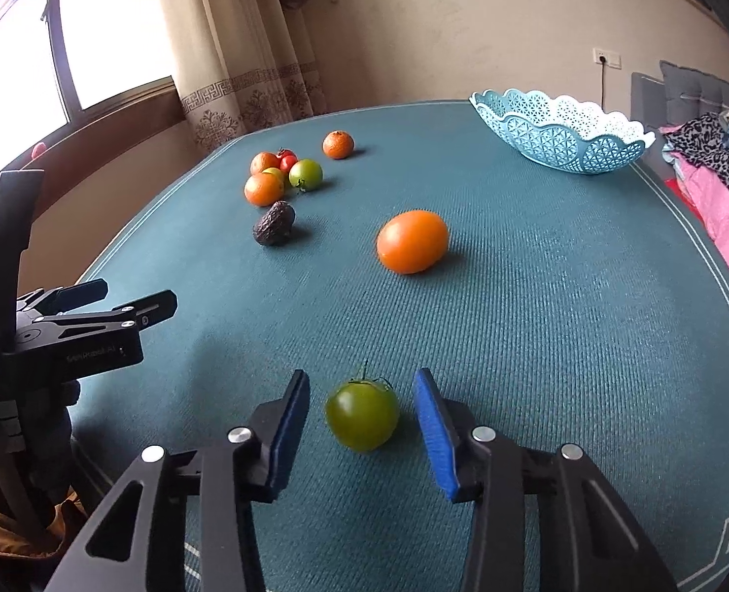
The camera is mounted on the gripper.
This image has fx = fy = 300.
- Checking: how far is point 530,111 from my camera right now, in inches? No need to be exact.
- Roughly 12 in.
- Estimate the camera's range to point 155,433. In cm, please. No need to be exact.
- The depth is 13 cm.
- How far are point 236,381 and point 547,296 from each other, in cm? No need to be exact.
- The distance is about 18 cm.
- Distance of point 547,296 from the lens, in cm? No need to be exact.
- About 15 cm.
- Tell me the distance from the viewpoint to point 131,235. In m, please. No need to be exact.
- Somewhere near 0.36 m.
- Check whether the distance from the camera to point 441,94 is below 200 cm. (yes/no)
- yes
